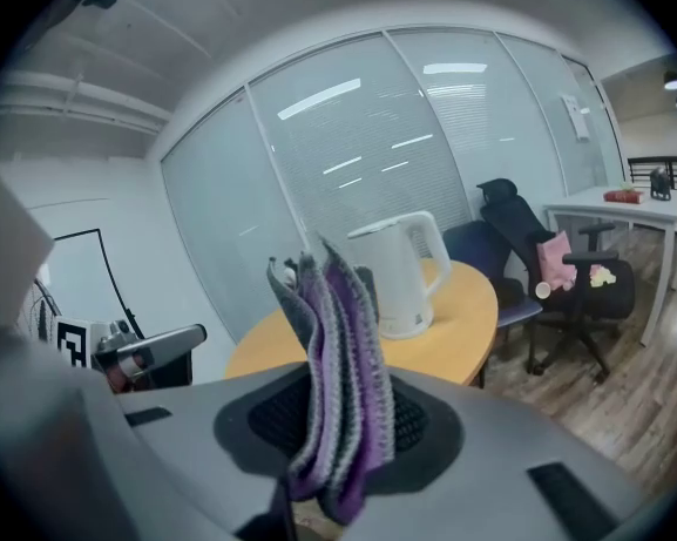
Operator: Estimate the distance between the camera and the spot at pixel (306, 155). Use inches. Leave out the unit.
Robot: 40.1
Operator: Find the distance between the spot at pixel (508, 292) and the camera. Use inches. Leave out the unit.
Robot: 28.0
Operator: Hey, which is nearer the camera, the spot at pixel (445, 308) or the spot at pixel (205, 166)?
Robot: spot at pixel (445, 308)
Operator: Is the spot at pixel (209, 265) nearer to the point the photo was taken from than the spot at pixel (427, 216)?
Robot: no
